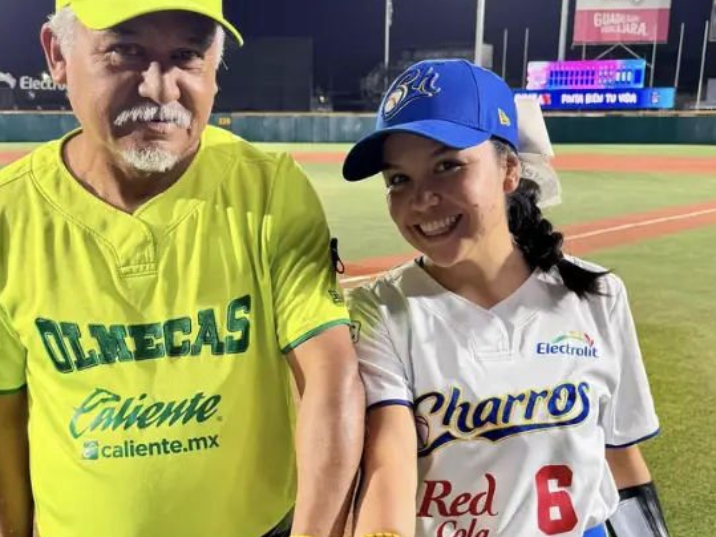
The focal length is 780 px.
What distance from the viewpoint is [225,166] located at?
1370 millimetres

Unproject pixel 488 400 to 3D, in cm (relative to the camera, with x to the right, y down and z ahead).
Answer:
(23, 23, 137)

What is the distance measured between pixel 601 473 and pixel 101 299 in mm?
952

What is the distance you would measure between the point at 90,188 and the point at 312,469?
0.61 meters

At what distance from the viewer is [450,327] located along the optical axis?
4.55ft

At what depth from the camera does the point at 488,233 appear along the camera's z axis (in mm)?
1389

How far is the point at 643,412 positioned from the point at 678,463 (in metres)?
1.66

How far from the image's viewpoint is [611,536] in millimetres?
1612

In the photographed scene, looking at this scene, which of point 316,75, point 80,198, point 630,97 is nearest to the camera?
point 80,198

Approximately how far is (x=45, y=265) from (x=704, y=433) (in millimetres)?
2661

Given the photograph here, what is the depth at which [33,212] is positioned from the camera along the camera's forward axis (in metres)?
1.33

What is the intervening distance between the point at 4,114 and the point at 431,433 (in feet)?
3.54

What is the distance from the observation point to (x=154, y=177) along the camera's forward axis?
4.38 ft

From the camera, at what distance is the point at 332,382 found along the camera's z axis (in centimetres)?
131

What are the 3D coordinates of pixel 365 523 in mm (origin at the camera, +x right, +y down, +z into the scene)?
(13, 420, 1277)

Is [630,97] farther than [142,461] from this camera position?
Yes

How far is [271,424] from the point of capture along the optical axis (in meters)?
1.39

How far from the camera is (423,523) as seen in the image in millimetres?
1381

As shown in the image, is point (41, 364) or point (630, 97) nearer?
point (41, 364)

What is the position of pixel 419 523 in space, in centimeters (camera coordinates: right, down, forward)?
(11, 45, 138)

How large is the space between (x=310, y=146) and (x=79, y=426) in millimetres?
703

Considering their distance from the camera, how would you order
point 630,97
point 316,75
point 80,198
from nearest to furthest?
point 80,198
point 316,75
point 630,97
